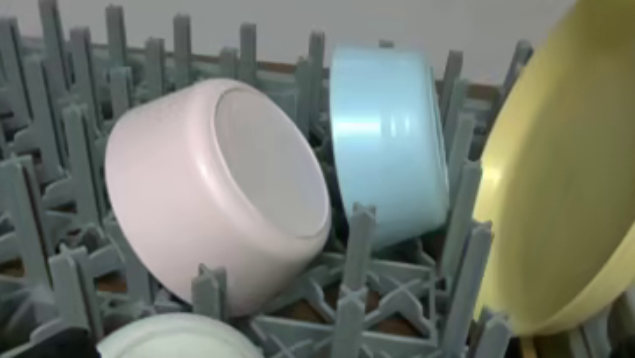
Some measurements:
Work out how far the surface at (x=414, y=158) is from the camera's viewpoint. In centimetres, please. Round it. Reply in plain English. Measured from the camera, the surface at (x=414, y=158) is 28 centimetres away.
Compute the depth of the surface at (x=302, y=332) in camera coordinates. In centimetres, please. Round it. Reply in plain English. Along the camera's viewing axis, the surface at (x=302, y=332) is 29 centimetres out.
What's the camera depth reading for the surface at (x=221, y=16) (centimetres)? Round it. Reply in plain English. The scene depth at the surface at (x=221, y=16) is 59 centimetres.
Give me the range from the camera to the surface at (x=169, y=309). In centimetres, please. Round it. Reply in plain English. The surface at (x=169, y=309) lies at roughly 30 centimetres from the camera.
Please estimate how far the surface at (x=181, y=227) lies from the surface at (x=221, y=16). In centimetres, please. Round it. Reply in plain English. The Euclidean distance from the surface at (x=181, y=227) to the surface at (x=221, y=16) measures 40 centimetres.
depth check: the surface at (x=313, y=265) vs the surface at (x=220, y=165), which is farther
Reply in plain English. For the surface at (x=313, y=265) versus the surface at (x=220, y=165), the deeper object is the surface at (x=313, y=265).
